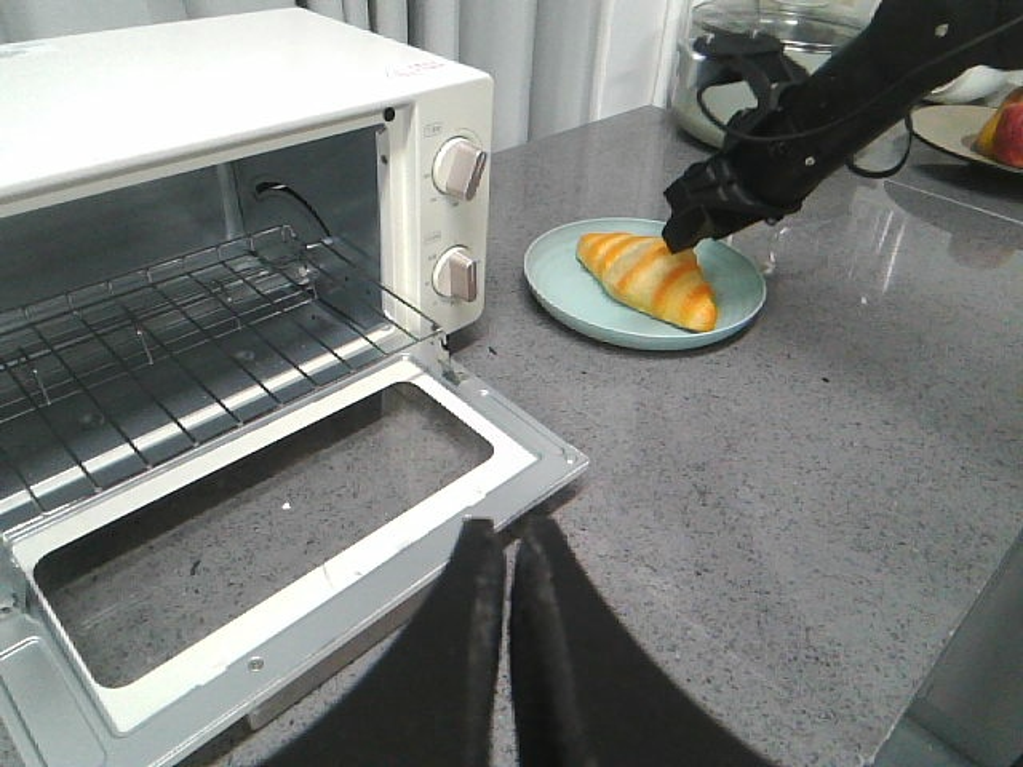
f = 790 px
(1) Does the width of the bread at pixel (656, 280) exceed 4 cm? Return JSON.
Solution: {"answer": true}
(2) Seen from the wrist camera, is moving the rack at pixel (104, 360) toward the pale blue-green plate at pixel (566, 288) a move to the right or to the left? Return JSON.
Solution: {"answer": "right"}
(3) Toward which side of the frame must the bread be moved to get to the rack at pixel (104, 360)? Say left or right. Return JSON.
Solution: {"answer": "left"}
